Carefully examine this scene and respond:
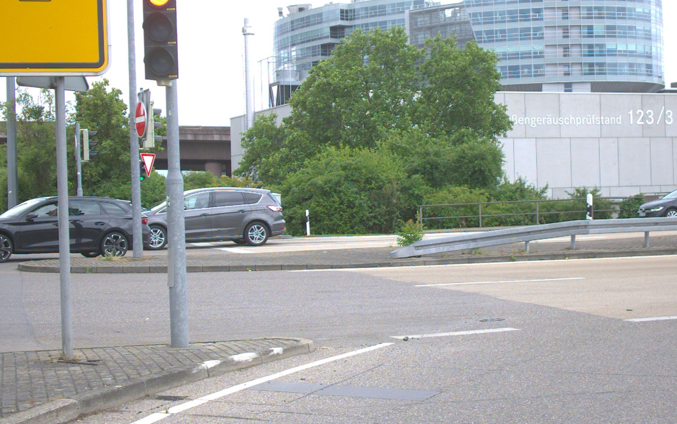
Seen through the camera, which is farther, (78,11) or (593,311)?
(593,311)

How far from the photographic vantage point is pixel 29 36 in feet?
33.1

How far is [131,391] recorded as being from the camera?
853 cm

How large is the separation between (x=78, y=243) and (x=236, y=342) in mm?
15612

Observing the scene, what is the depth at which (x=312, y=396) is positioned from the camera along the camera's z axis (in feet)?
30.1

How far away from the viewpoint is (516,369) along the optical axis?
416 inches

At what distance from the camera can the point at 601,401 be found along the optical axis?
8.83 meters

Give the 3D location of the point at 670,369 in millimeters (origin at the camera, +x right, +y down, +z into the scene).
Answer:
(2835, 1335, 10513)

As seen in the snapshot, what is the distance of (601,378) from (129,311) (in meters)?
7.82

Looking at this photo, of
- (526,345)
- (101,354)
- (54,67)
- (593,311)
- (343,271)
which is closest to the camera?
(54,67)

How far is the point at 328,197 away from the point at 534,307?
35.1 m

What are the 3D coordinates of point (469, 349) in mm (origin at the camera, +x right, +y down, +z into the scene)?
(1287, 1329, 12039)

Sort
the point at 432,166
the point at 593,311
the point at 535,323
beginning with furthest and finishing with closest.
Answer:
1. the point at 432,166
2. the point at 593,311
3. the point at 535,323

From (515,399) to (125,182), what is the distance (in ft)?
161

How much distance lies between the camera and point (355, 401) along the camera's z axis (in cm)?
883

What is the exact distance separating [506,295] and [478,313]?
2.79 m

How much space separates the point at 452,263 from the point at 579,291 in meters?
6.47

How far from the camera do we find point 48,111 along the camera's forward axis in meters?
63.7

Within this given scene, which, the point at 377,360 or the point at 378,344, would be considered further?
the point at 378,344

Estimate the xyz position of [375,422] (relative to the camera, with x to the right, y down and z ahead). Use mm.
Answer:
(238, 1358, 8006)

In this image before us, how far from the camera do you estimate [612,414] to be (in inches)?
330

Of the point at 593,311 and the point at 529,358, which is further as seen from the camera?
the point at 593,311

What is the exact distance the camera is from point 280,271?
23157 millimetres
